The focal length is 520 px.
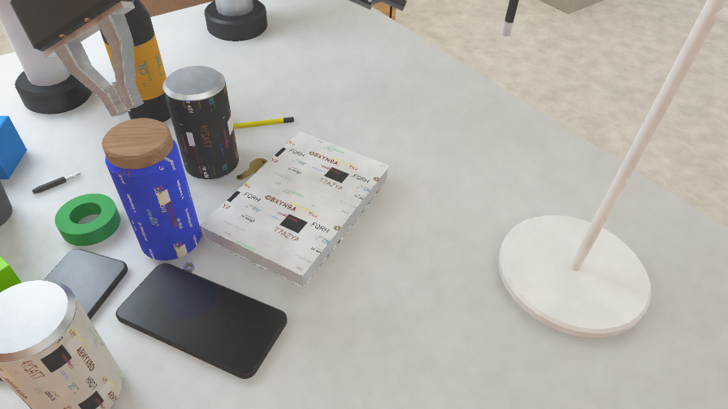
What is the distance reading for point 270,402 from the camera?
446mm

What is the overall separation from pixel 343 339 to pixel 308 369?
0.043 meters

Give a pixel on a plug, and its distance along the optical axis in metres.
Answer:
(54, 183), 0.611 metres

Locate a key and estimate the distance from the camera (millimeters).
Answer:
(253, 168), 646 millimeters

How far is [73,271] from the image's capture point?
522 millimetres

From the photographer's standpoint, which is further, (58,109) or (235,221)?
(58,109)

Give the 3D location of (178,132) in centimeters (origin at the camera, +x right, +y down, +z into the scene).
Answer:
(-20.9, -8.1, 58.7)

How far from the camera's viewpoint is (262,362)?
46.8 cm

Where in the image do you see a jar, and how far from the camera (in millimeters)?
[153, 187], 469 millimeters

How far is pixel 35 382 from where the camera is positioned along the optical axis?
36.0cm

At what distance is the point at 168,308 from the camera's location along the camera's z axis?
1.629ft

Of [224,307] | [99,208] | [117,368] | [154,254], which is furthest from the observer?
[99,208]

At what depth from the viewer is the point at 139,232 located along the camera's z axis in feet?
1.684

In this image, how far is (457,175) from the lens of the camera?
0.657 meters

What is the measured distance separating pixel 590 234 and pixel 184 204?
1.293 ft

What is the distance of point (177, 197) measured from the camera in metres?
0.496

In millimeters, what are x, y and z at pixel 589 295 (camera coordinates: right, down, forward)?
(224, 91, 519)

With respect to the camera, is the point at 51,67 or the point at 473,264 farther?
the point at 51,67

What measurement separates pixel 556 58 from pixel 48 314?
218.6 centimetres

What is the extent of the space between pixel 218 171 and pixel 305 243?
6.34 inches
